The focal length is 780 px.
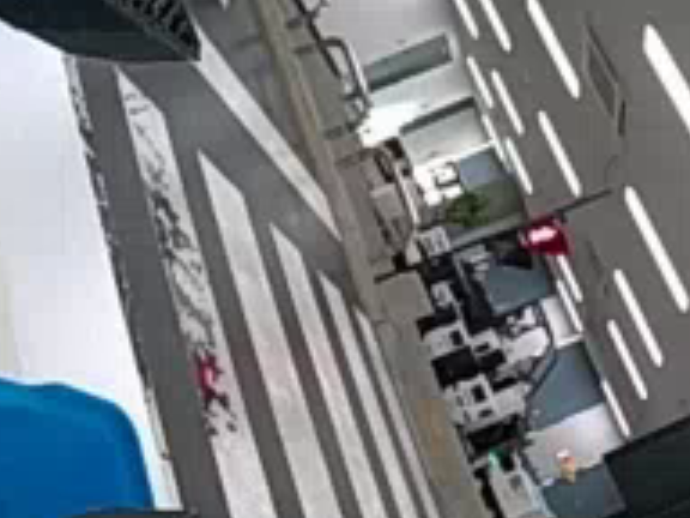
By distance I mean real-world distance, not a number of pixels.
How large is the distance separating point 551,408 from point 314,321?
5959 mm

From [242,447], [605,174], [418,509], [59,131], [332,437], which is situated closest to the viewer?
[59,131]

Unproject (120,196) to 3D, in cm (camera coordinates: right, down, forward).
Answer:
(-77.0, -22.0, 294.5)

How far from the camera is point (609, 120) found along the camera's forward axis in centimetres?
637.2

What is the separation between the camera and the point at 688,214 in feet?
17.79

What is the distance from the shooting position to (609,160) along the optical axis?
681.4cm

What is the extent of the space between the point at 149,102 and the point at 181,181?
38.5 cm

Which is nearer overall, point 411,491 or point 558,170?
point 411,491

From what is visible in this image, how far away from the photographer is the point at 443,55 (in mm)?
8343

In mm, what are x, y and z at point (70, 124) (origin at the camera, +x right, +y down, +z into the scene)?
(-257, -129, 811)

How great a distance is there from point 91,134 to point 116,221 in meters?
0.34

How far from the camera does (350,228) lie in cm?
738.0

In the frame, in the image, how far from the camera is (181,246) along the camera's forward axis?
3302 millimetres

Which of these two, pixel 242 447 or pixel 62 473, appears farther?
pixel 242 447

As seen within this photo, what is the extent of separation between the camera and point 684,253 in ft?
19.26

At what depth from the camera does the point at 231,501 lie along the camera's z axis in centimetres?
271.3

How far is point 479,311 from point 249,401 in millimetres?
6359

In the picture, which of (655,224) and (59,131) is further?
(655,224)

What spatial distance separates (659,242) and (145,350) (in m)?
5.06

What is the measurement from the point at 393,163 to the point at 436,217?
2.438 feet

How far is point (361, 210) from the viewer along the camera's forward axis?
824.7cm

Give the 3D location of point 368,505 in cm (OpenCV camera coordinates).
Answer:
(14.2, 137.7, 436.9)

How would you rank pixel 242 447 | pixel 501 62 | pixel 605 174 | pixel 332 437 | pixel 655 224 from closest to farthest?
pixel 242 447 < pixel 332 437 < pixel 655 224 < pixel 605 174 < pixel 501 62
